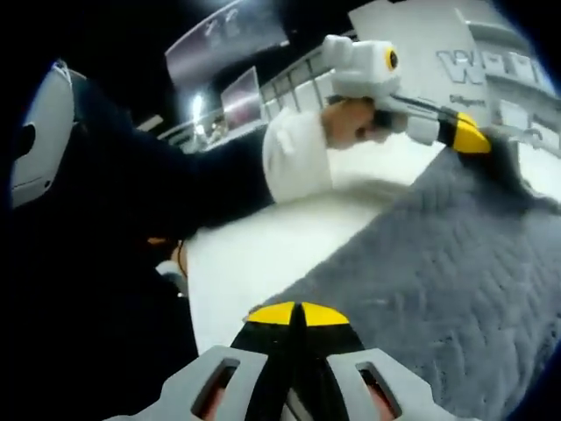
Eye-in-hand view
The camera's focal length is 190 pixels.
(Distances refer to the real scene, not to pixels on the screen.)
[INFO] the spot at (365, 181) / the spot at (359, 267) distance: 17.4 cm
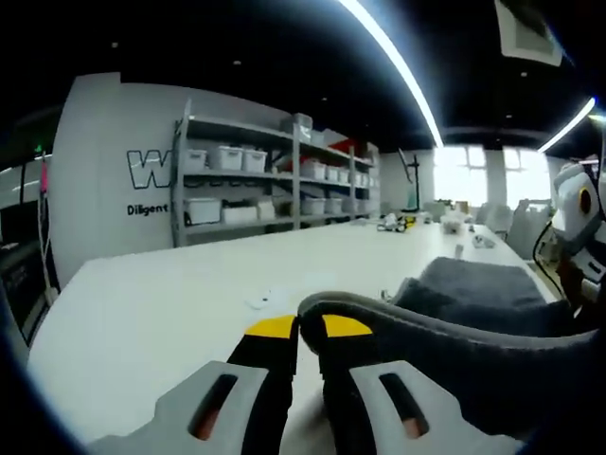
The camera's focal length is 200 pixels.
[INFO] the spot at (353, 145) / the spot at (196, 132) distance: 394.5 cm
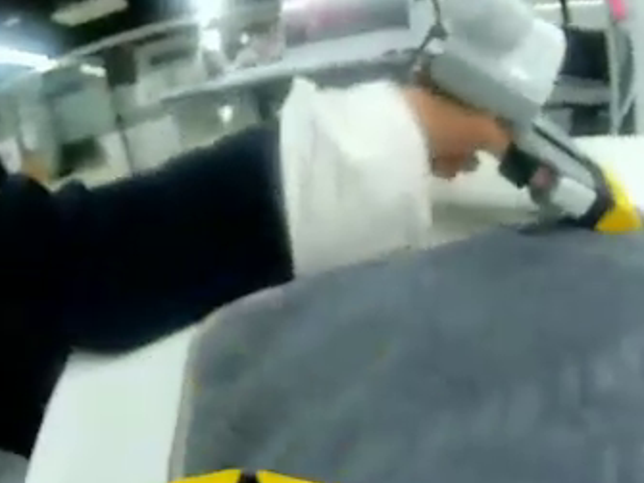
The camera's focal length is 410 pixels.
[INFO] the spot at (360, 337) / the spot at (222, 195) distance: 10.4 cm
